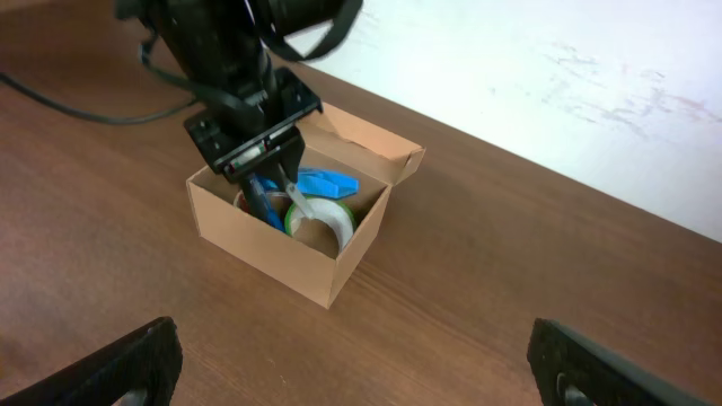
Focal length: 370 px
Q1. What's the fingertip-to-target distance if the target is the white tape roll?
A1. Around 14.5 in

